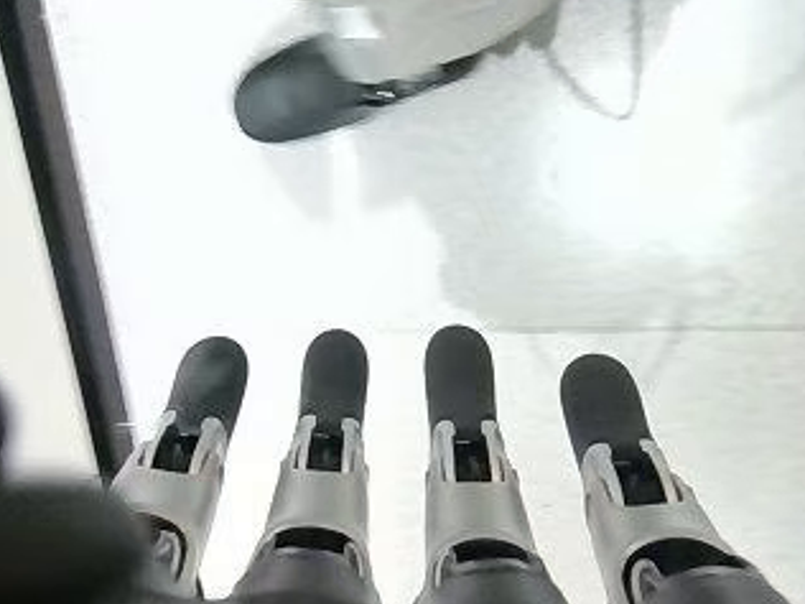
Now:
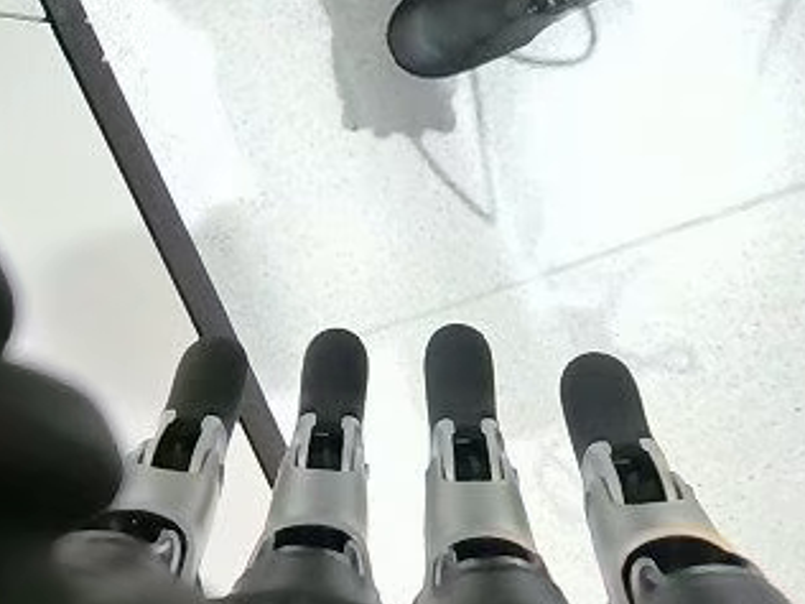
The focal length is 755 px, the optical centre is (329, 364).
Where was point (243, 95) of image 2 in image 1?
[165, 101]
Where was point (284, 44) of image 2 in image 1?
[210, 69]
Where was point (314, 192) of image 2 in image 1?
[210, 205]
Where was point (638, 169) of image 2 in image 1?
[478, 274]
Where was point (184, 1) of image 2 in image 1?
[131, 0]
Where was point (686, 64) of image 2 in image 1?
[537, 202]
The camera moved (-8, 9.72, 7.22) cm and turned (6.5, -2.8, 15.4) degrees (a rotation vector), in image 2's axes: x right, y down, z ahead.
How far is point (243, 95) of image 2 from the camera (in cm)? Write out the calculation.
Match in image 1: (165, 101)
Lens distortion: small
Corrected for the turn = (165, 101) rotated by (-6.5, 2.8, -15.4) degrees = (157, 241)
Shift in y = 241 - 95 = 146 px
Pixels from centre = 241 - 364 = -123 px
Depth = (focal length · move down - pixels from centre · move ahead) / shift = (755 · 9.72 - (-123) · 7.22) / 146 = (7338.6 - (-888.06)) / 146 = 8226.66 / 146 = 56.3 cm
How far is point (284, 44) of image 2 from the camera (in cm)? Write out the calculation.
Match in image 1: (210, 69)
Lens distortion: small
Corrected for the turn = (210, 69) rotated by (-6.5, 2.8, -15.4) degrees = (191, 200)
Shift in y = 200 - 44 = 156 px
Pixels from centre = 200 - 364 = -164 px
Depth = (focal length · move down - pixels from centre · move ahead) / shift = (755 · 9.72 - (-164) · 7.22) / 156 = (7338.6 - (-1184.08)) / 156 = 8522.68 / 156 = 54.6 cm
